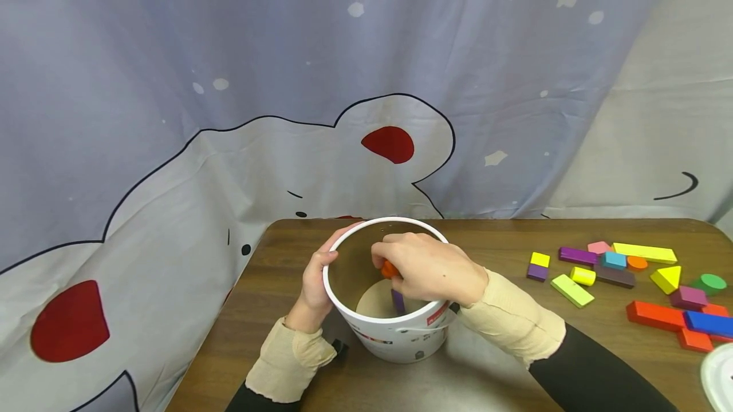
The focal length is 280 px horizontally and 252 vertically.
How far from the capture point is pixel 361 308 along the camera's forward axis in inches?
21.98

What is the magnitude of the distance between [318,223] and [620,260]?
0.65m

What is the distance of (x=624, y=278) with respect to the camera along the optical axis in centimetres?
50.5

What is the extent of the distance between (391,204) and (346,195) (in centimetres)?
11.3

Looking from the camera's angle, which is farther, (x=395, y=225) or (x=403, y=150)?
(x=403, y=150)

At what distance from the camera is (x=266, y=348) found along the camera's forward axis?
38.0 centimetres

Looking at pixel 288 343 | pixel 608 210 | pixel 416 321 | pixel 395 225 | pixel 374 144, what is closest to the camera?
pixel 416 321

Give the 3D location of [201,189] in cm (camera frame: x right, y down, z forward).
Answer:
(-33.3, -3.8, 55.5)

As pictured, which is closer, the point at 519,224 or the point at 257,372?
the point at 257,372

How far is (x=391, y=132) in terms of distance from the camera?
517mm

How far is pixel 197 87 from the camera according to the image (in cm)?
46.7

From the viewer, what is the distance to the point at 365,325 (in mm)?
345

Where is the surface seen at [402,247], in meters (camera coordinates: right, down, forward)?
(0.039, 0.053, 0.338)

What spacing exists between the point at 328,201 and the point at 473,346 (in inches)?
17.91

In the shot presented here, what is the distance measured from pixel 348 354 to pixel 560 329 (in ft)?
1.12

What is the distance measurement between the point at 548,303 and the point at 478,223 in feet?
0.77

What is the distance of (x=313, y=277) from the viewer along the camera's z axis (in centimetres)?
37.7

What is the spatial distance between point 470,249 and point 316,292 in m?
0.37

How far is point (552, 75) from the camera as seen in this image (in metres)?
0.41

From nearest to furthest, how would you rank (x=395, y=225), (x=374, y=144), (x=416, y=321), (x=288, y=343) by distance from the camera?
(x=416, y=321) → (x=288, y=343) → (x=395, y=225) → (x=374, y=144)

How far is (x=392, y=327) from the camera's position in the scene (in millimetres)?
326

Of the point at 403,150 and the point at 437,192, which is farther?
the point at 437,192

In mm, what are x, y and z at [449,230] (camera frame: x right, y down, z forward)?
(188, 62, 664)
